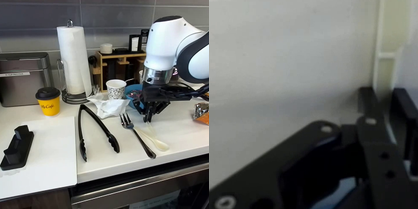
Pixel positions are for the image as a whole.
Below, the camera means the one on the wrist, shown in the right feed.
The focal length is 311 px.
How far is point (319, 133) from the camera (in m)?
0.117
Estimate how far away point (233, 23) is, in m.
0.156
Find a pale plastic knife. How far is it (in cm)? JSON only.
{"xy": [394, 12], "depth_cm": 15.4}
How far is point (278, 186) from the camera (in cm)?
9.2
